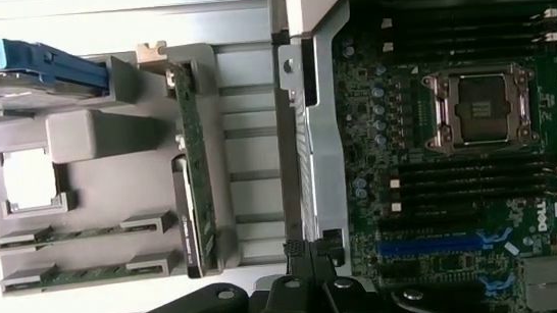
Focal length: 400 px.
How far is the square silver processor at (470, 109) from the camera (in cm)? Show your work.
Real span: about 8.4 cm
Edges: (434, 112), (528, 106)
Span in the image = sqrt((528 - 434)^2 + (112 - 106)^2) = 94 px
Distance from the camera = focal length * real span / span in the image = 400 * 8.4 / 94 = 35.7 cm
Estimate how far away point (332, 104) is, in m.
0.220
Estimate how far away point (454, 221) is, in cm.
35.4
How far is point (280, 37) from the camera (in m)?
0.328
